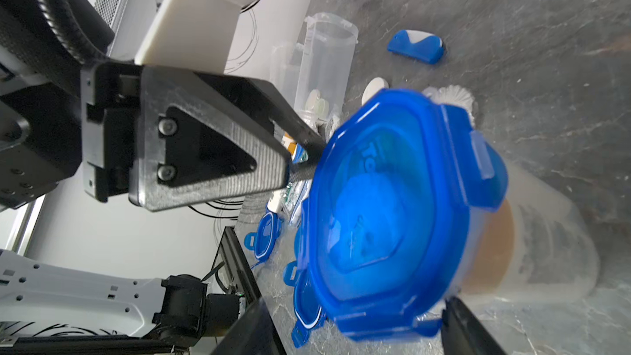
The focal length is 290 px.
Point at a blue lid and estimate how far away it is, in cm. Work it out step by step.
Pixel: (397, 185)
Edges: (338, 326), (448, 105)
Span in the image = √((448 - 338)² + (326 - 105)²) = 247 px
True span ≈ 8.3 cm
Depth = focal length × true span / span in the image = 290 × 8.3 / 247 = 9.7 cm
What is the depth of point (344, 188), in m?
0.12
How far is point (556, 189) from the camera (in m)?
0.19
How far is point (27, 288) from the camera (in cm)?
34.1
